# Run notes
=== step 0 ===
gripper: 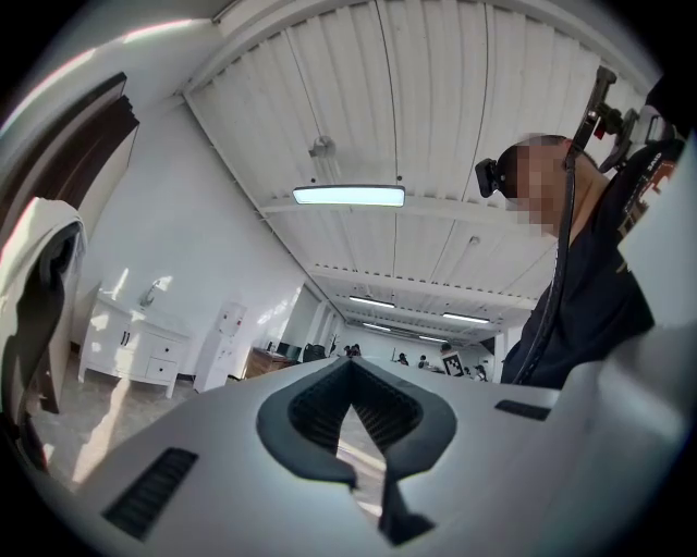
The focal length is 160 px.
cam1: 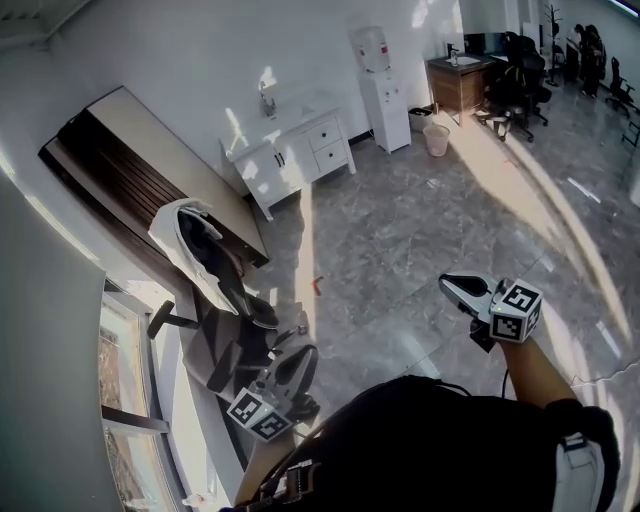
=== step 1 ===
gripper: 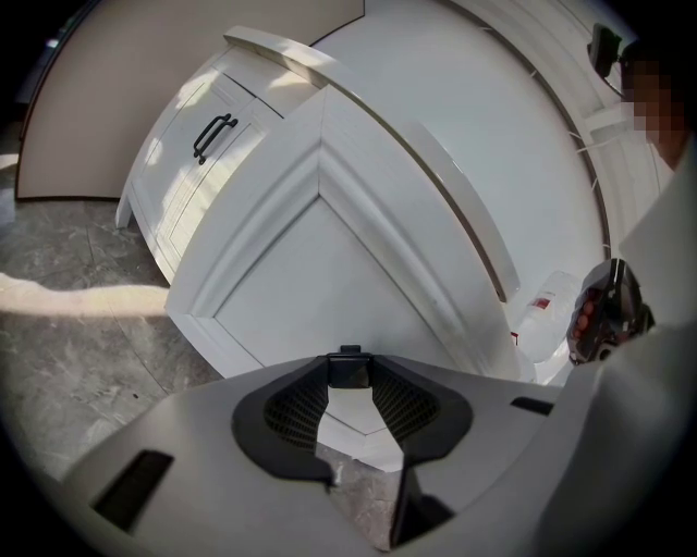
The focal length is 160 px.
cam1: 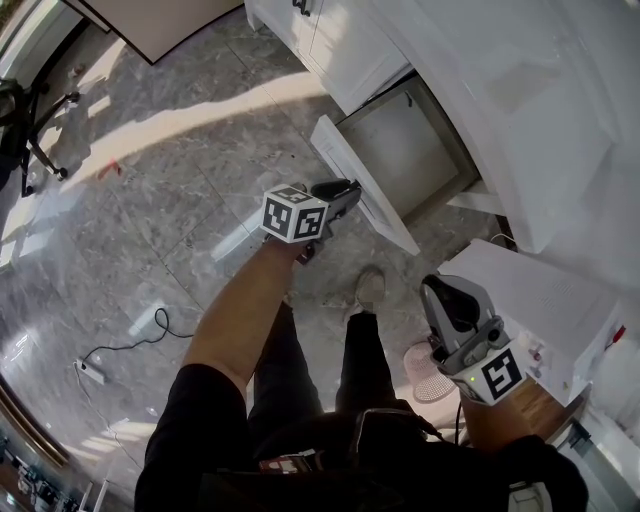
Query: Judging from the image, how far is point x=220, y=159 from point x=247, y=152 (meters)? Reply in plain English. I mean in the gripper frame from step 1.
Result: The actual distance between point x=220, y=159 and point x=247, y=152 is close to 0.07 meters.
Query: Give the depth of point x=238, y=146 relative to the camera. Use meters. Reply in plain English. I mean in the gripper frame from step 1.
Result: The camera is separated from point x=238, y=146 by 0.25 meters.
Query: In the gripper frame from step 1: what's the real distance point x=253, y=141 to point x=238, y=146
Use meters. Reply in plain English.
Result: Measured point to point, point x=253, y=141 and point x=238, y=146 are 0.03 meters apart.
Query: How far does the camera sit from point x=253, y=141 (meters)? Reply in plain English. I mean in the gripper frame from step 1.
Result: Measured from the camera, point x=253, y=141 is 0.25 meters away.
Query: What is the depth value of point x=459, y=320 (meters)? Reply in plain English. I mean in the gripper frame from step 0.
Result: The distance between the lens and point x=459, y=320 is 4.31 meters.
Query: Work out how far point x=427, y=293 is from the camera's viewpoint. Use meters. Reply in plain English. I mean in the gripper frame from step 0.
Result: The camera depth at point x=427, y=293 is 3.19 meters.
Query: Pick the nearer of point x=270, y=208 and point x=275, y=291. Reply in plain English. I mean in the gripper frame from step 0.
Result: From the camera's viewpoint, the closer of point x=270, y=208 and point x=275, y=291 is point x=270, y=208.
